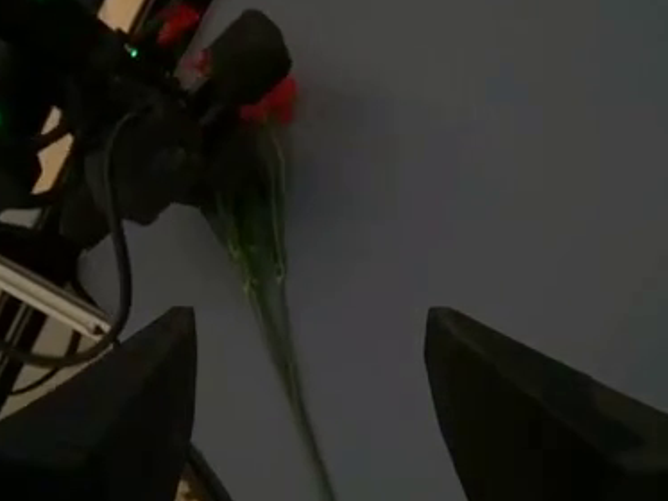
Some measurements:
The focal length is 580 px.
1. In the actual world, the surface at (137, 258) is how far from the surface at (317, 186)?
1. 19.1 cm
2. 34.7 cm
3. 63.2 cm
1
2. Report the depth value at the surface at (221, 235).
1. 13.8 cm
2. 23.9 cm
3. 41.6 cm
3
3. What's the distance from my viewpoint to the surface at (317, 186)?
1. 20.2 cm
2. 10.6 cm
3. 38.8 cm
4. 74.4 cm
3
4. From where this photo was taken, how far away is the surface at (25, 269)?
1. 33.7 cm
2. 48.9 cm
2
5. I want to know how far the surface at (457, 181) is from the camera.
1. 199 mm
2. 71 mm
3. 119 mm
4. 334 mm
4
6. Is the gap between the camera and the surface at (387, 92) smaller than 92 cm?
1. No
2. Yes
2
